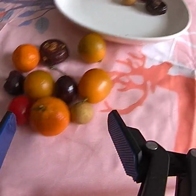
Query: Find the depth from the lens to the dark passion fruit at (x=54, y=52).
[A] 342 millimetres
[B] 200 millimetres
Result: B
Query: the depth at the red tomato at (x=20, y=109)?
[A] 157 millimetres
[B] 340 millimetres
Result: A
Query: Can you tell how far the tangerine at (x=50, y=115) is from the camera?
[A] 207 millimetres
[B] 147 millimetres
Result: B
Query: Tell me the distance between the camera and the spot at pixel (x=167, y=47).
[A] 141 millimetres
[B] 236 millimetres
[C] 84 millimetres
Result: B
